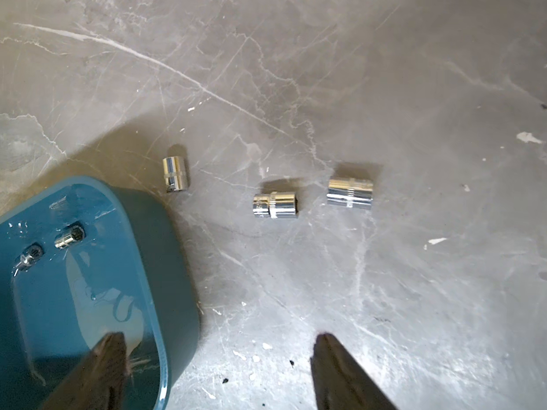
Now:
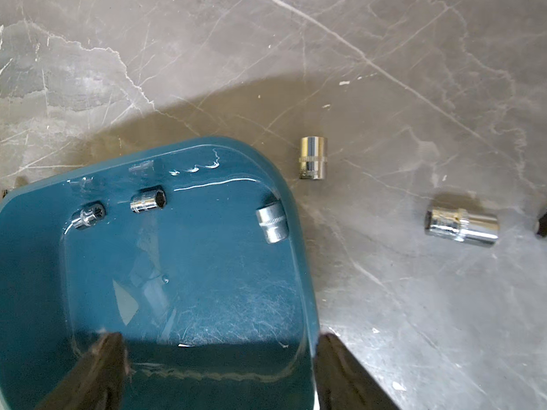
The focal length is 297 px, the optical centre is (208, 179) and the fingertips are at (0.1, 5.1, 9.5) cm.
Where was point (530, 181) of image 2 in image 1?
[321, 160]
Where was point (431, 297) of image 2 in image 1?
[275, 267]
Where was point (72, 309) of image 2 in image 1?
[28, 341]
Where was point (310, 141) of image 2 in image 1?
[169, 161]
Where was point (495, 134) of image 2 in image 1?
[293, 128]
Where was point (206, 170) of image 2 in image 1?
[102, 201]
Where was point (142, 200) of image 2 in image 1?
[63, 237]
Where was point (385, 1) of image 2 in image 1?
[207, 40]
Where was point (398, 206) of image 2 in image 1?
[242, 198]
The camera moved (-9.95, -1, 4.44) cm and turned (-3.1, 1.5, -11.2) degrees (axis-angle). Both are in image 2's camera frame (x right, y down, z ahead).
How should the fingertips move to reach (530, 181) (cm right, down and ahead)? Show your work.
In image 1: (321, 160)
Lens distortion: small
With the camera's turn undone = (321, 160) rotated by (3.1, -1.5, 11.2) degrees = (316, 166)
Parallax in x = 316 - 530 = -214 px
Pixels from centre = 316 - 208 = 108 px
Depth = (focal length * move right - pixels from centre * move ahead) / parallax = (297 * (-9.95) - 108 * 4.44) / (-214) = (-2955.15 - 479.52) / (-214) = -3434.67 / (-214) = 16.0 cm
Right of the camera = (x - centre x) * depth / focal length = (530 - 208) * 16.0 / 297 = 17.3 cm
Down from the camera = (y - centre y) * depth / focal length = (181 - 179) * 16.0 / 297 = 0.1 cm
From the fingertips = (right, down, depth) - fingertips = (17.3, 0.1, 16.0) - (0.1, 5.1, 9.5) = (17.2, -5.0, 6.5) cm
Between the fingers? no
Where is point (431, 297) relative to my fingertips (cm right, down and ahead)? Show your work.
In image 1: (275, 267)
Lens distortion: small
With the camera's turn undone = (275, 267) rotated by (3.1, -1.5, 11.2) degrees = (250, 260)
Parallax in x = 250 - 431 = -181 px
Pixels from centre = 250 - 208 = 42 px
Depth = (focal length * move right - pixels from centre * move ahead) / parallax = (297 * (-9.95) - 42 * 4.44) / (-181) = (-2955.15 - 186.48) / (-181) = -3141.63 / (-181) = 17.4 cm
Right of the camera: about 13.0 cm
Down from the camera: about 6.4 cm
From the fingertips = (right, down, depth) - fingertips = (13.0, 6.4, 17.4) - (0.1, 5.1, 9.5) = (12.9, 1.3, 7.9) cm
Between the fingers? no
